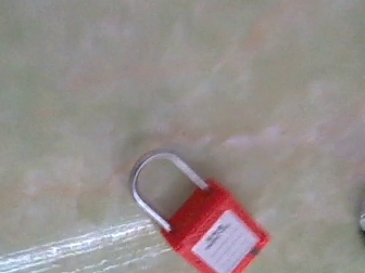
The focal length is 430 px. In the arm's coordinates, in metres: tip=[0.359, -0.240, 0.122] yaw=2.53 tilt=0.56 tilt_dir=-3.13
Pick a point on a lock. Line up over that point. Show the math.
Lock: at (216, 235)
Spot straight below the gripper: (87, 128)
Error right in the image ≈ 0.058 m
Error up in the image ≈ -0.057 m
Image right, in the arm's axes = (cos(yaw), sin(yaw)) = (cos(2.53), sin(2.53)) = (-0.819, 0.574)
Image up, in the arm's axes = (-sin(yaw), cos(yaw)) = (-0.574, -0.819)
Move = error right × image right + error up × image up = 0.058 × (-0.819, 0.574) + (-0.057) × (-0.574, -0.819) = (-0.015, 0.080) m
Target = tip + move = (0.359, -0.240) + (-0.015, 0.080) = (0.344, -0.160) m
Length of the move = √((-0.015)² + 0.080²) = 0.081 m
Lined up before moving (within 0.02 m)? 0.081 ≥ 0.02, so no
